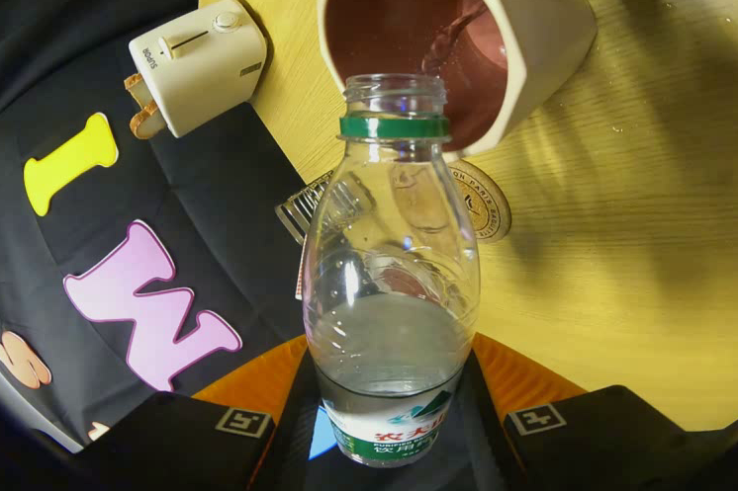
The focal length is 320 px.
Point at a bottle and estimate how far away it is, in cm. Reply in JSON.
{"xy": [391, 284], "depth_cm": 8.8}
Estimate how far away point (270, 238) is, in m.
0.612
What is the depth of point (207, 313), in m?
0.536
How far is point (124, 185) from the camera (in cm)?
52.0
